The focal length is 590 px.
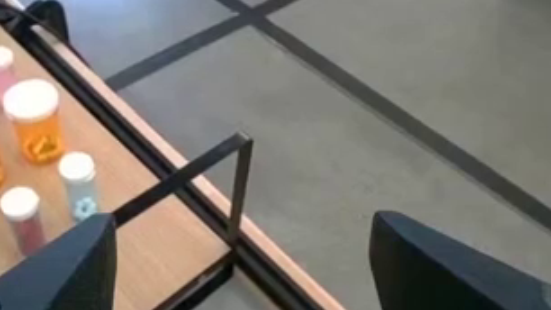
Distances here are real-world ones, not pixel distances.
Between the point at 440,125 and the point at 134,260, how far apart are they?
158.6 centimetres

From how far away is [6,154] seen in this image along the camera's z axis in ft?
1.655

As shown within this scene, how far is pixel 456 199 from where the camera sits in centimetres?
170.2

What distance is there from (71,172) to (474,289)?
385mm

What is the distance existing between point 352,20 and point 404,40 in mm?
205

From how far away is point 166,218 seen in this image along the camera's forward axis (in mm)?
484

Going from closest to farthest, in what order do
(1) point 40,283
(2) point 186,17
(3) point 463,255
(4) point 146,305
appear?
(1) point 40,283 < (3) point 463,255 < (4) point 146,305 < (2) point 186,17

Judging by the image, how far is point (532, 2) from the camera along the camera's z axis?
2.441 metres

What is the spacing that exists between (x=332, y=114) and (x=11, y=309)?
1834 millimetres

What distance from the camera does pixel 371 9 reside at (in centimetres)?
230.1

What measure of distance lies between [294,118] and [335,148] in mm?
167

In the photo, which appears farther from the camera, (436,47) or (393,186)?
(436,47)

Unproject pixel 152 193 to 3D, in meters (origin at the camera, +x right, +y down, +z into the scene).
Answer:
(-0.070, 0.022, 0.324)

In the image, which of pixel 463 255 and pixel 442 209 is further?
pixel 442 209

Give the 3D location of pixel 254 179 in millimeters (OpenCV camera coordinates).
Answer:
(-64, 68, 1659)

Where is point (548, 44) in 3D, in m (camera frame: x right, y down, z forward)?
(0.979, -0.404, 2.260)

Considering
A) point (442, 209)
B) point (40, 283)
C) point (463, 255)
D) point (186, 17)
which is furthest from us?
point (186, 17)

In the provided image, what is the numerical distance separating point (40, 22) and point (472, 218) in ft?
4.346

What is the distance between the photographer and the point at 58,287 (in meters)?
0.071

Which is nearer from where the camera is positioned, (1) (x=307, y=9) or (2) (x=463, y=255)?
(2) (x=463, y=255)

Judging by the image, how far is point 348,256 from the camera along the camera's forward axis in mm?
1524

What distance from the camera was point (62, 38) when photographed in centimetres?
67.1

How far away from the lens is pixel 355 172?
172.4 centimetres
